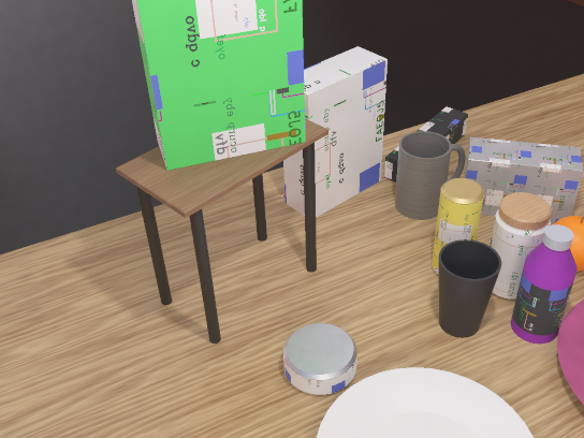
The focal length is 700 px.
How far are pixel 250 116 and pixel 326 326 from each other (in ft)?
0.86

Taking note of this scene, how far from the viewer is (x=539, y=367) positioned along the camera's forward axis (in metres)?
0.81

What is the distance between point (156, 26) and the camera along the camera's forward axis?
66.9 centimetres

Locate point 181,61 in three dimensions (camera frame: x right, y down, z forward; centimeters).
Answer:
(-11.0, -15.7, 69.8)

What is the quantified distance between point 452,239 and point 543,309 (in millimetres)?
143

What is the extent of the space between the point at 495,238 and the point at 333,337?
238 mm

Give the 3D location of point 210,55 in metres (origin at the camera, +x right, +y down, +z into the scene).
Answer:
(-0.082, -0.165, 0.704)

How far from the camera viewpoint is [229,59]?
2.338 ft

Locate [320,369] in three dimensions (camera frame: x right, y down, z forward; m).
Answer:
(0.032, 0.168, 0.773)

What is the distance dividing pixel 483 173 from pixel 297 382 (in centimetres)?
41.9

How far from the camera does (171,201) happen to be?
0.72 m

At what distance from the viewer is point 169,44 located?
26.90 inches

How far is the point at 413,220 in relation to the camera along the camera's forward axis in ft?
3.38

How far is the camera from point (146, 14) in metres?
0.66

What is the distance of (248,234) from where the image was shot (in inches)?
40.07

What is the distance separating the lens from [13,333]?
2.888 feet
